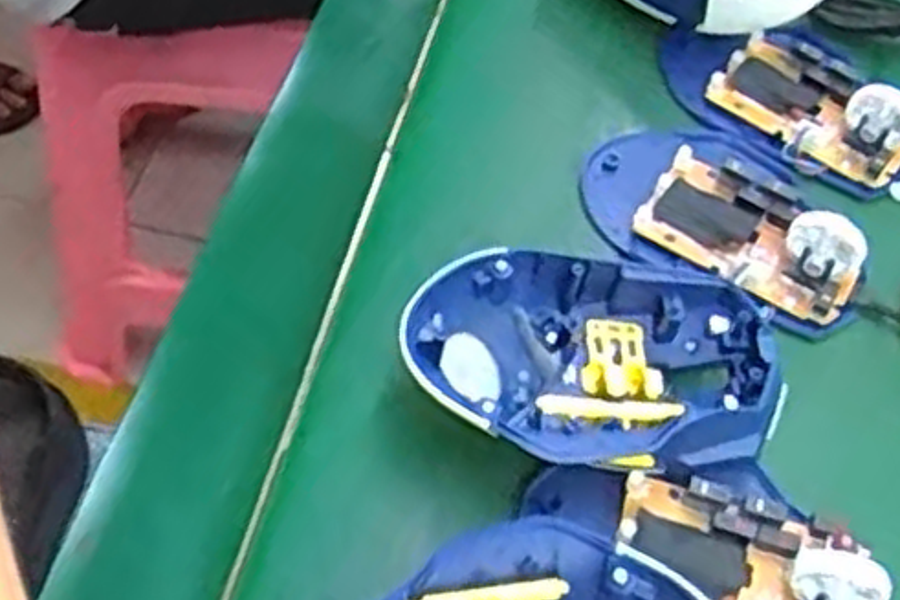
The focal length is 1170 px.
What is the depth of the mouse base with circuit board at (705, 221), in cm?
43.6
